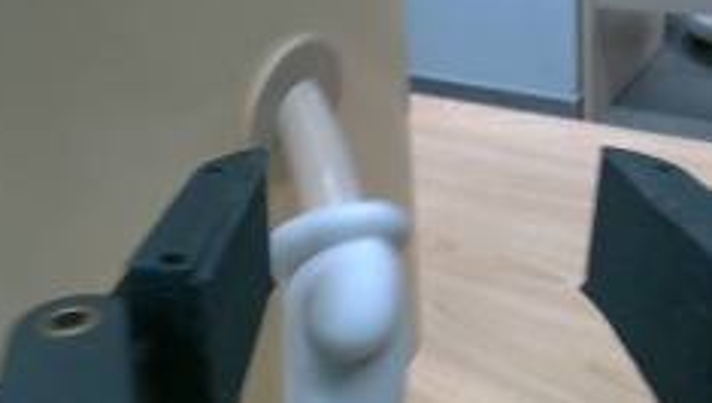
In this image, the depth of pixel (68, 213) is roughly 4.6 inches.
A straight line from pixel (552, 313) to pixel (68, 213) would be 11.7 inches long.
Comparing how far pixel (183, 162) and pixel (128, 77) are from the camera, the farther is pixel (183, 162).
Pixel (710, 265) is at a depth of 2.8 inches.
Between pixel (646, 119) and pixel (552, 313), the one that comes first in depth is pixel (552, 313).
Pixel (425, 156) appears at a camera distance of 20.8 inches.
